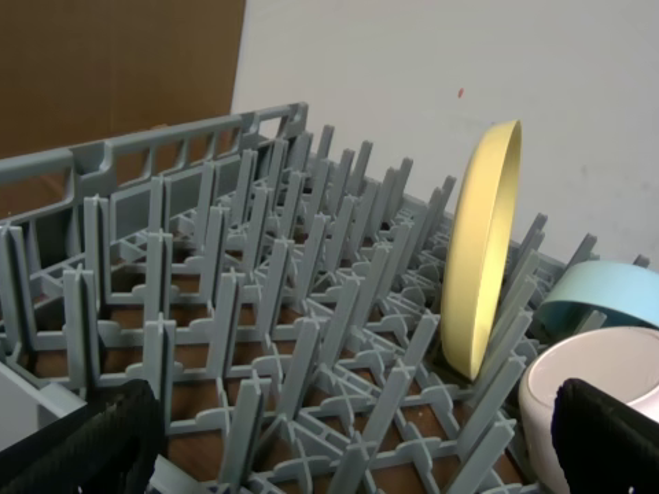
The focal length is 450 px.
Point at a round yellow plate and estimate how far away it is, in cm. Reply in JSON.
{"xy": [489, 192], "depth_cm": 24.5}
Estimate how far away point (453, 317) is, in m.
0.26
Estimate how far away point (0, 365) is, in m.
0.16
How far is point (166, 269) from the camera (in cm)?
27.1
